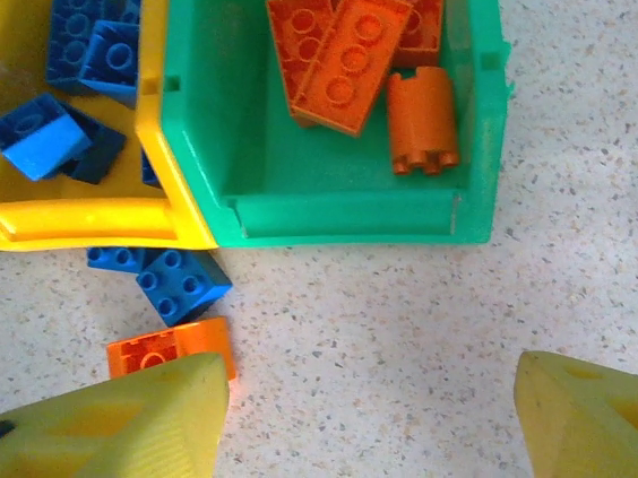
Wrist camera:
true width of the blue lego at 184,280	3.5 centimeters
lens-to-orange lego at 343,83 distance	19.7 centimeters
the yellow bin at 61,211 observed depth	20.0 centimeters
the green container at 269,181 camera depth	22.8 centimeters
